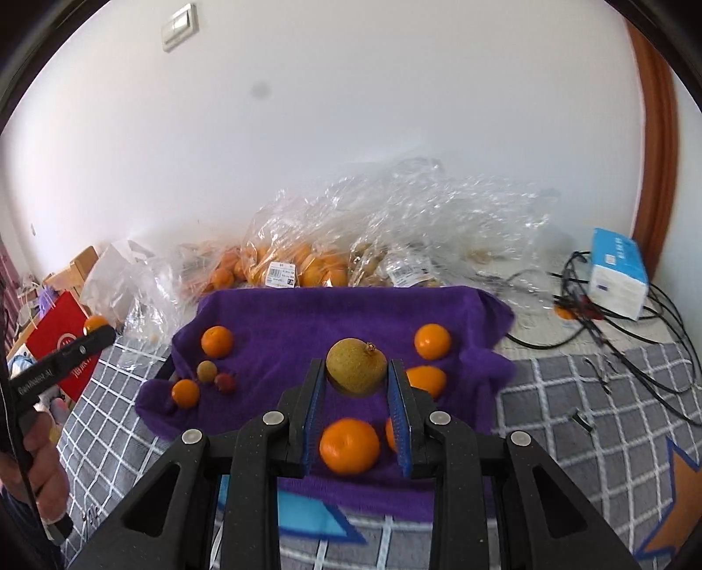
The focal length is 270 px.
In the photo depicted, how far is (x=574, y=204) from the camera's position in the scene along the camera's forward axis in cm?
31.2

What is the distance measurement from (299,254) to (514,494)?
0.368 m

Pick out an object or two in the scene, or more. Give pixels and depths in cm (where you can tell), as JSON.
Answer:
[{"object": "mandarin", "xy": [349, 445], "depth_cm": 16.0}, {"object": "red paper bag", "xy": [52, 330]}, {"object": "greenish-brown round fruit", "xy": [206, 371], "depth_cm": 25.2}, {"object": "brownish-green fruit", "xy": [356, 366], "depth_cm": 10.8}, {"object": "grey checked cover", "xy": [571, 386], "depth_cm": 17.8}]

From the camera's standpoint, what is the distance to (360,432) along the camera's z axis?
0.546 ft

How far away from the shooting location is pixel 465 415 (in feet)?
0.603

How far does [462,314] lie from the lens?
254 mm

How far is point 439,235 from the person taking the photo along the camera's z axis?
322 mm

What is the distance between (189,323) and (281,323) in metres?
0.123

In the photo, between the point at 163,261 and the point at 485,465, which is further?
the point at 163,261

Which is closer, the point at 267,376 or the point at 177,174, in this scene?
the point at 267,376

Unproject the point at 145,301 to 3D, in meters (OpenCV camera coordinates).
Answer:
(-0.347, 0.006, 0.346)

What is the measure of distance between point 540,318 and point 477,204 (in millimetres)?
155

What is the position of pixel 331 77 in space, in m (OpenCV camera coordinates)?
(-0.034, -0.310, 0.286)

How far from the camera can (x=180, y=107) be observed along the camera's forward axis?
324mm

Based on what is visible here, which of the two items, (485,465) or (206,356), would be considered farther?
(206,356)

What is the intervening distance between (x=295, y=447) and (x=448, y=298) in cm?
23.2

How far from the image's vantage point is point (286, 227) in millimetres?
387

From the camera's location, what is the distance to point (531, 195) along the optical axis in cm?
23.5
